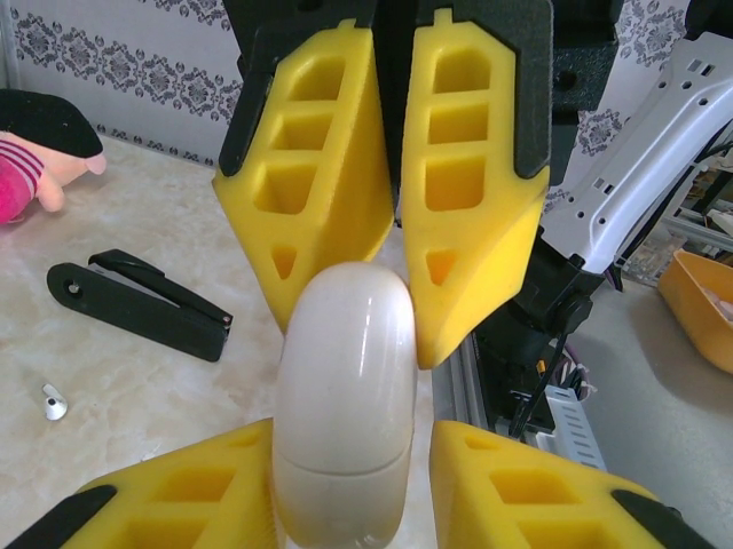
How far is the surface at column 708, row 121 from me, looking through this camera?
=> The depth is 33.7 centimetres.
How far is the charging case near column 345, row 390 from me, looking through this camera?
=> The depth is 6.4 centimetres.
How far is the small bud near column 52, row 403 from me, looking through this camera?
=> The depth is 30.8 centimetres.
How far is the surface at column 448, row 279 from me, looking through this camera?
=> The depth is 7.6 centimetres.
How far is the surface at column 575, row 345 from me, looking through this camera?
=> The depth is 57.0 centimetres.
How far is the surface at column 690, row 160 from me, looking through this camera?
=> The depth is 35.9 centimetres.
